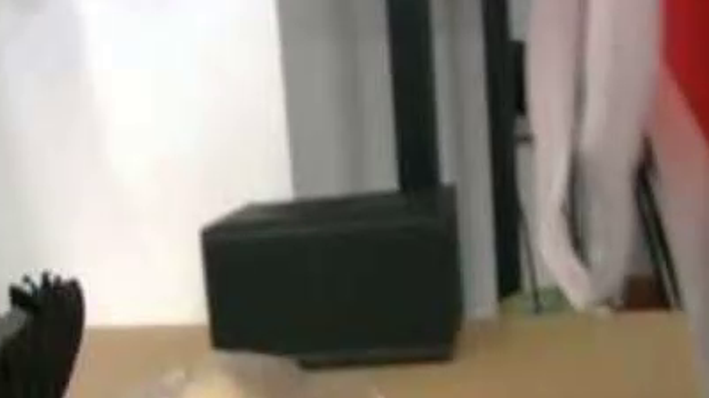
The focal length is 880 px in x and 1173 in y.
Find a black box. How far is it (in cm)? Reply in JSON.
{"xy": [347, 278], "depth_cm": 68.7}
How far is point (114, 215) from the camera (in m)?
0.921
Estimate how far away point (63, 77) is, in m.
0.917
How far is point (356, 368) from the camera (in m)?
0.700
